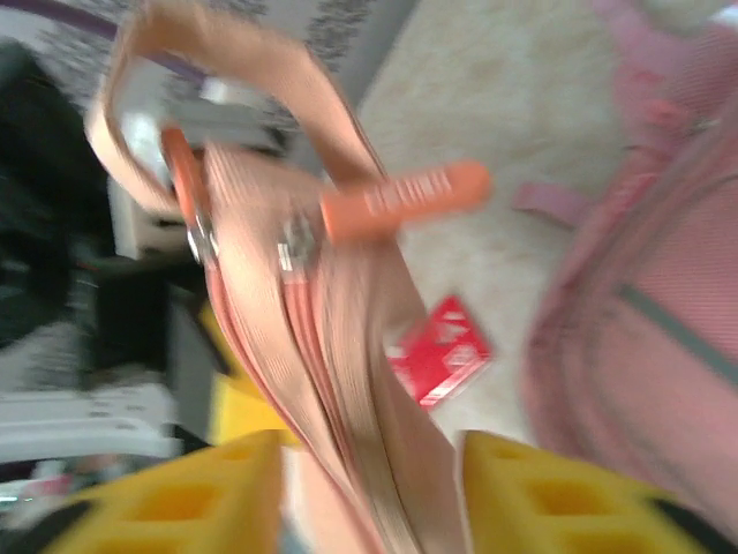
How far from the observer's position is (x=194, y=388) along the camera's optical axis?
0.555 feet

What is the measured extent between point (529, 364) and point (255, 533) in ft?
0.852

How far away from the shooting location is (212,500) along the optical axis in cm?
7.1

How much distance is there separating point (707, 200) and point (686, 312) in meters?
0.056

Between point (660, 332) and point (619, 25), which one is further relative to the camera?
point (619, 25)

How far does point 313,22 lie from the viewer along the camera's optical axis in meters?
0.667

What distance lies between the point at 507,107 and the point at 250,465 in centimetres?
47.0

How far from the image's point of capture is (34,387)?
596 millimetres

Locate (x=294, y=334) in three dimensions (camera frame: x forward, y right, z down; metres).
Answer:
(0.109, -0.018, 0.012)

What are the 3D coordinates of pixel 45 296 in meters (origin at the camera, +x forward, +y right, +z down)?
(0.239, -0.173, 0.007)

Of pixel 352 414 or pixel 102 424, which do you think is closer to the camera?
pixel 352 414

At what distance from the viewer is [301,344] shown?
4.27 inches

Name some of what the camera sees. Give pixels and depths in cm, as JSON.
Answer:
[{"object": "pouch", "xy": [334, 369], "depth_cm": 10.9}]

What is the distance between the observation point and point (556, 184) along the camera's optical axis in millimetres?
390

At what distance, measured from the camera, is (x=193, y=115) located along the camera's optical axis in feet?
0.492

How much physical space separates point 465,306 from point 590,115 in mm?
197

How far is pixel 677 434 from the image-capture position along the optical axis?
7.88 inches

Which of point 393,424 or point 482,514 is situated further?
point 393,424
